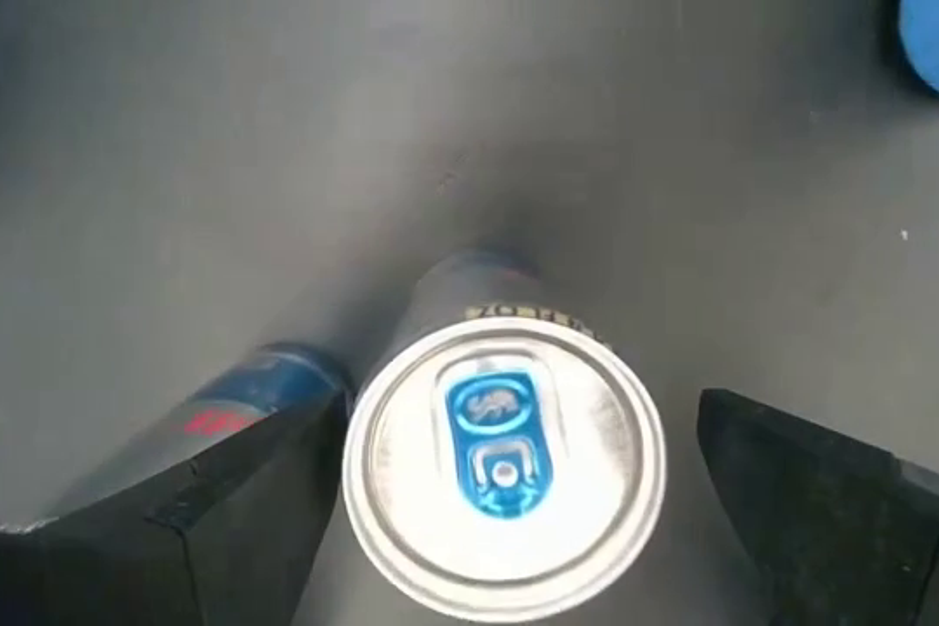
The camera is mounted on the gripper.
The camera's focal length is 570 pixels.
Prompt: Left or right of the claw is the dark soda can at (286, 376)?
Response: Left

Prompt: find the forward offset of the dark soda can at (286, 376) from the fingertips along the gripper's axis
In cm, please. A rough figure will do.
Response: About 8 centimetres

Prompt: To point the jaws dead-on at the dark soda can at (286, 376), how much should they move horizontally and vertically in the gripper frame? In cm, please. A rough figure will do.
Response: Left by 8 centimetres / down by 3 centimetres

